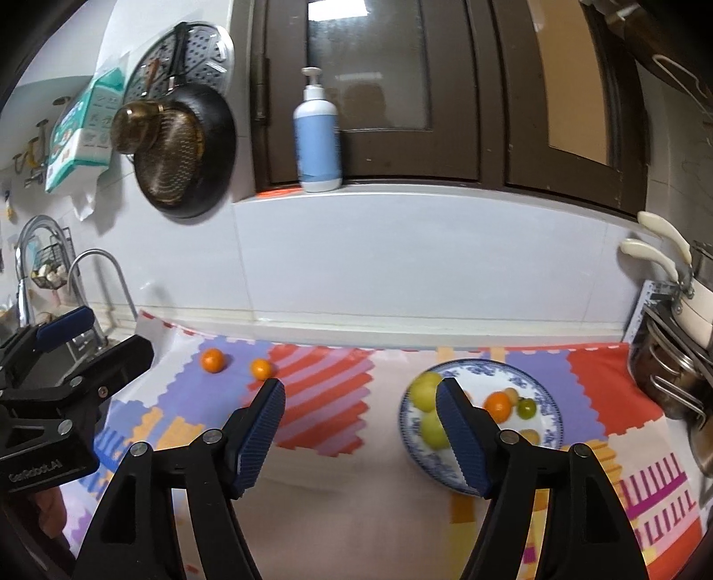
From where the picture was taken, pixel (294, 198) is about 34.6 cm away.
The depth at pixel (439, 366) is 37.9 cm.
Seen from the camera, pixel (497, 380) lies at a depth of 35.0 cm.
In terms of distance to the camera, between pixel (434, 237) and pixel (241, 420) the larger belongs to pixel (434, 237).
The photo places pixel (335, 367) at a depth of 40.7 cm.
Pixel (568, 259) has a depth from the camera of 32.7 cm.
